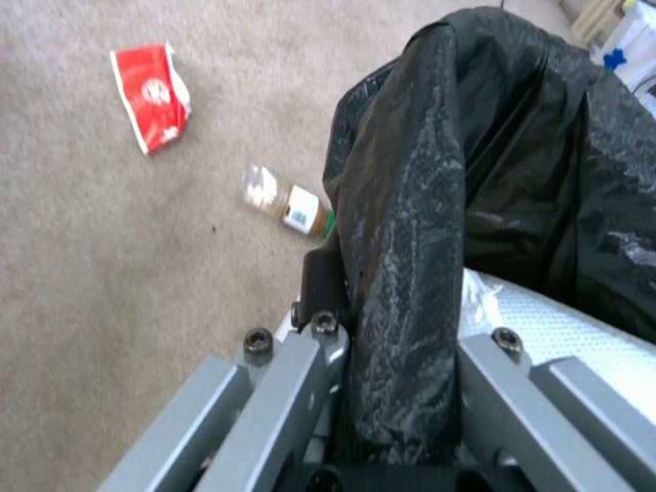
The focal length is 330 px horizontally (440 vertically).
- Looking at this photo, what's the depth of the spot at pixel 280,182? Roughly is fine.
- 22 inches
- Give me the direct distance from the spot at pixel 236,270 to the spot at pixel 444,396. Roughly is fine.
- 18 inches
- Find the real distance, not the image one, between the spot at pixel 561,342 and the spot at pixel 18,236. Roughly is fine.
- 22 inches
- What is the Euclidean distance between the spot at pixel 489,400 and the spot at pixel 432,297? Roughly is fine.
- 1 inch
